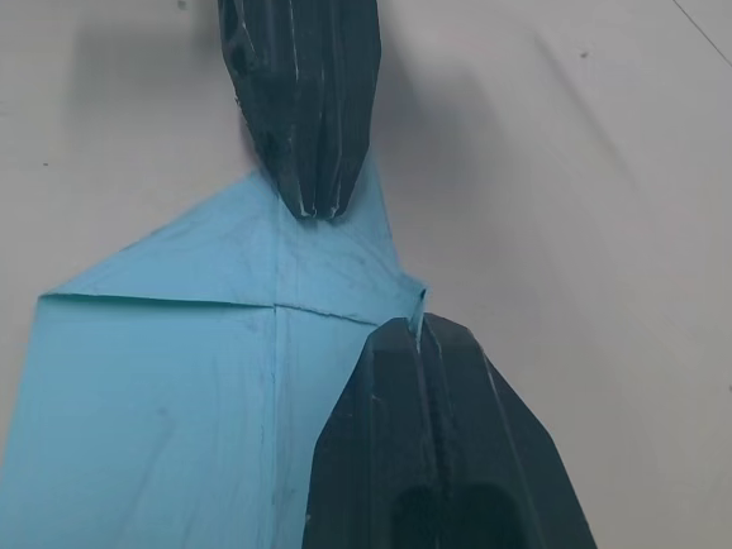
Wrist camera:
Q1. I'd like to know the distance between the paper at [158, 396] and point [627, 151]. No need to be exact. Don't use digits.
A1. Sixteen centimetres

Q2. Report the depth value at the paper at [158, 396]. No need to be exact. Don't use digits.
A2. Nine centimetres

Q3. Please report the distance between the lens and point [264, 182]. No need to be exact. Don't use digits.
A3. Twelve centimetres

